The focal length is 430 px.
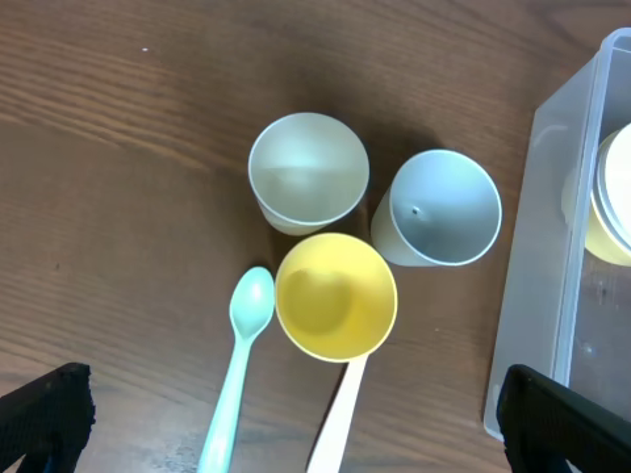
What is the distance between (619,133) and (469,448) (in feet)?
0.875

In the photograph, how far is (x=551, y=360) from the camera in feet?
0.892

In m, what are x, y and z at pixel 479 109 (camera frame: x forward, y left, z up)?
(0.401, -0.149, 0.117)

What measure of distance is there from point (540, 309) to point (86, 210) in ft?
1.129

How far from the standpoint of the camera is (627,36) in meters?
0.314

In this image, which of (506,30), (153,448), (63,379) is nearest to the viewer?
(63,379)

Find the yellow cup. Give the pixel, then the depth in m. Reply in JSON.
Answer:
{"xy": [335, 296], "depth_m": 0.338}

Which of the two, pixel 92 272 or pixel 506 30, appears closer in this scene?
pixel 92 272

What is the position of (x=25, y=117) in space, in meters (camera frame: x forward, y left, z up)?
(0.333, 0.238, 0.098)

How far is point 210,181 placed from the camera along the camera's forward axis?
347 millimetres

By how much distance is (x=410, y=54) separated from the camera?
402mm

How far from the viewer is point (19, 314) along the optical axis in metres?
0.303

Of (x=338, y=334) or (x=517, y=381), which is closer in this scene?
(x=517, y=381)

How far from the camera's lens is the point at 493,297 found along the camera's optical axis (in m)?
0.365

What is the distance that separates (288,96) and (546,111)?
8.88 inches

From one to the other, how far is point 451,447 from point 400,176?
8.37 inches

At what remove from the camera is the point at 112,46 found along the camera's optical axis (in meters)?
0.358

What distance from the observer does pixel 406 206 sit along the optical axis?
364mm
